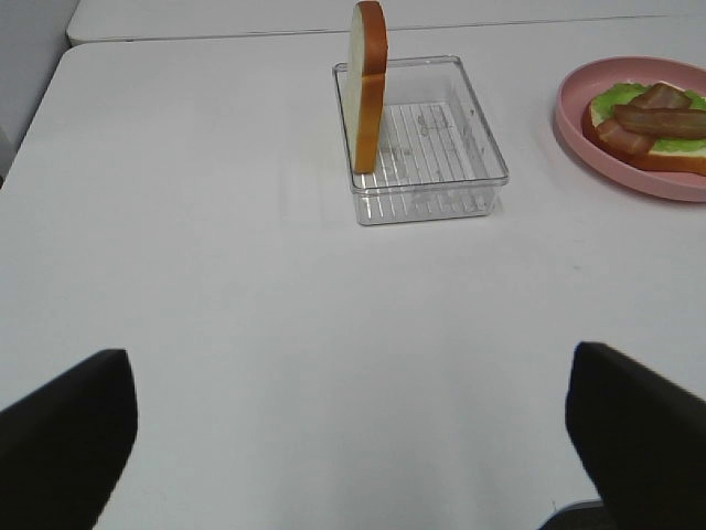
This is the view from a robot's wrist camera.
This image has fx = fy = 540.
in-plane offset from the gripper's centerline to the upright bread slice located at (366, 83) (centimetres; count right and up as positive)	(1.9, 3.4)
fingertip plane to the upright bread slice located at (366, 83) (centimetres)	37.0
